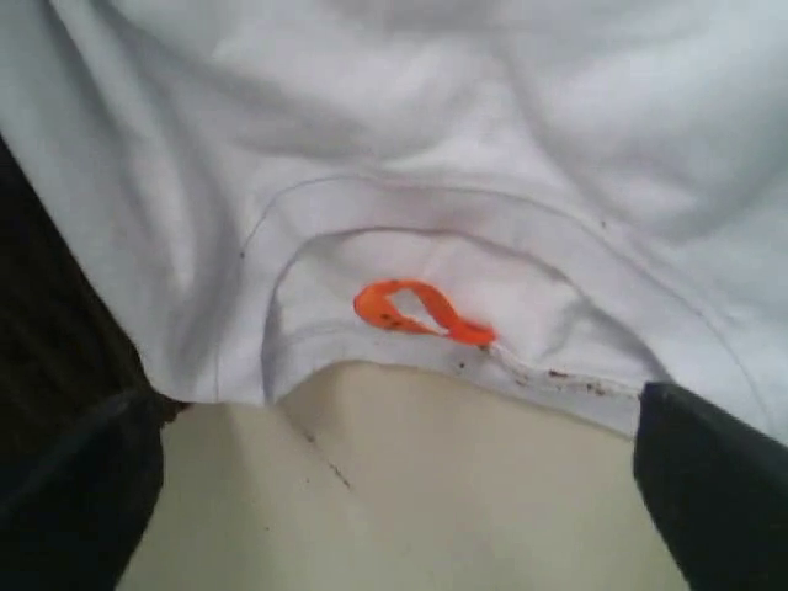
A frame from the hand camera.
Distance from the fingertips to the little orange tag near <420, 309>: 9 cm.
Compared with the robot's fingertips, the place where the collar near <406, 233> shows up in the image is higher.
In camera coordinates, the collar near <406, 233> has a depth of 20 cm.
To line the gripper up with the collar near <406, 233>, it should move 0 cm right and 1 cm up.
